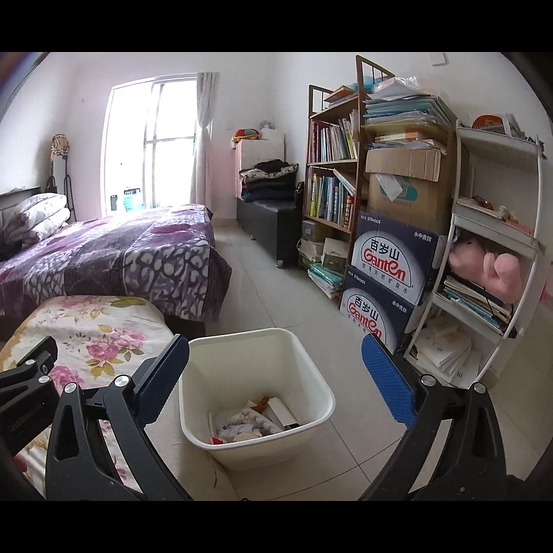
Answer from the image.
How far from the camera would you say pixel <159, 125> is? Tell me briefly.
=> Estimated at 1.80 meters.
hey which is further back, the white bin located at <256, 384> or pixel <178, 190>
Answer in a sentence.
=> Pixel <178, 190> is further.
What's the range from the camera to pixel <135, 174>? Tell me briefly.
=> 1.99 meters or so.
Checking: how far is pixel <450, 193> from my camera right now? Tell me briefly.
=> 0.43 meters or so.
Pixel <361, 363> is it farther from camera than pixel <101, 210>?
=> no
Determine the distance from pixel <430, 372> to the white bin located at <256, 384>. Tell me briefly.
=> Roughly 0.56 meters.
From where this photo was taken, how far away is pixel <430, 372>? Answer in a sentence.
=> The depth is 0.51 meters.
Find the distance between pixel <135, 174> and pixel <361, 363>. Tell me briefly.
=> Approximately 2.91 meters.
